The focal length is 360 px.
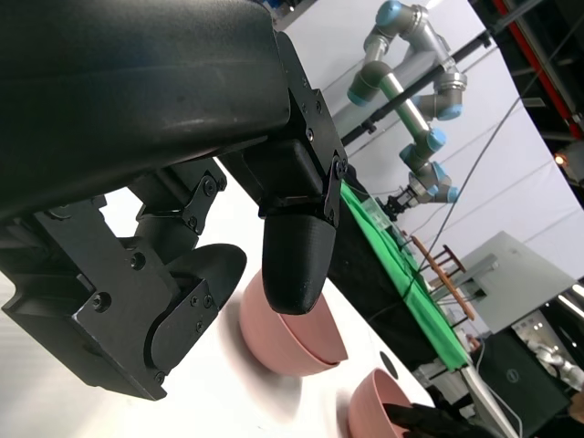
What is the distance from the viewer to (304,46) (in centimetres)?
211.6

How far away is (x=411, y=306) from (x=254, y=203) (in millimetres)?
690

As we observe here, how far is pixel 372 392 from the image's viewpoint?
0.376m

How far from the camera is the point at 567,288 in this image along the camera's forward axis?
1.489m

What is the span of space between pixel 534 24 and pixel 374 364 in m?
3.538

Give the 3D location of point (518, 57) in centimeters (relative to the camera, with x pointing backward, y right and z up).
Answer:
(-335.0, 207.5, 151.7)

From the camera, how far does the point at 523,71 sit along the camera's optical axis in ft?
11.048

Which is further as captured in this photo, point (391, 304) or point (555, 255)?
point (555, 255)

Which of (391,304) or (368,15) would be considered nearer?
(391,304)

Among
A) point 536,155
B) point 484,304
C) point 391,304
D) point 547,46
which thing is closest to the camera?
point 391,304

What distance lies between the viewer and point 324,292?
661 millimetres

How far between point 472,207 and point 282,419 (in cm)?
210.3

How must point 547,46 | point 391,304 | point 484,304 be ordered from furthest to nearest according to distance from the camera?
point 547,46 → point 484,304 → point 391,304

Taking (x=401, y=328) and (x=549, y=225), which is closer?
(x=401, y=328)

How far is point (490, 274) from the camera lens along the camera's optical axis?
5.553 feet

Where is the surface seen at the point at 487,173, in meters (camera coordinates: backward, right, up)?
(-2.060, 1.093, 0.259)

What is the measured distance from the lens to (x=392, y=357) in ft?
2.543

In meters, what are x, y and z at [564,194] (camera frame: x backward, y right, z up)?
(-2.050, 1.531, 0.138)

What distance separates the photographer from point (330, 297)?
2.207 ft

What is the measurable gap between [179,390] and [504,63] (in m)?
2.251

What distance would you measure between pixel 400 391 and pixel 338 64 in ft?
6.564

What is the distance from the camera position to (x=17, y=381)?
162 mm

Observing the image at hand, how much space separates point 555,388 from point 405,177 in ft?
3.989
